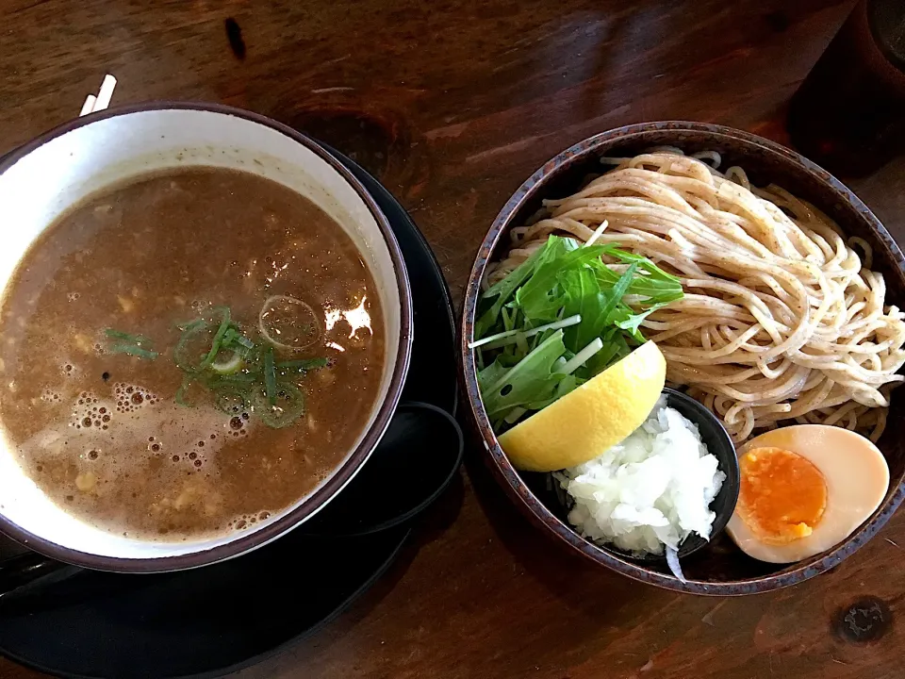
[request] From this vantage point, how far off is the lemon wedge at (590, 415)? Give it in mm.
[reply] 377
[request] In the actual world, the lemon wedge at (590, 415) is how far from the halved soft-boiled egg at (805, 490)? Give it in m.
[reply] 0.095
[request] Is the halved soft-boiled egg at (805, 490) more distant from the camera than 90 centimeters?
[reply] No.
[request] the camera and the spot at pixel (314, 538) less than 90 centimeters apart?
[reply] Yes.
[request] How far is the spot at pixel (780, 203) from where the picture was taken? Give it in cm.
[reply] 43.6
